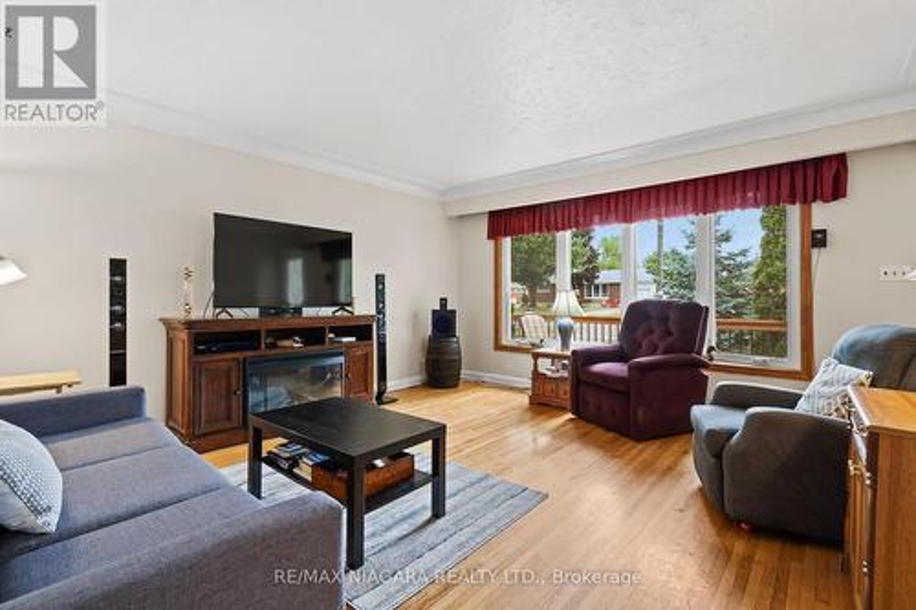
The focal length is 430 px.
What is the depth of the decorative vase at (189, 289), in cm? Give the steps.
Opposite edges: (188, 266), (187, 318)
True span: about 37.4 cm
Span in the image = sqrt((188 - 187)^2 + (318 - 266)^2) = 52 px
Depth = focal length * true span / span in the image = 430 * 37.4 / 52 = 309.3 cm
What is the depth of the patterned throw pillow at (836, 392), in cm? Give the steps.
Opposite edges: (794, 408), (872, 373)
True span: about 37.9 cm
Span in the image = sqrt((872 - 794)^2 + (408 - 373)^2) = 85 px
Depth = focal length * true span / span in the image = 430 * 37.9 / 85 = 191.7 cm
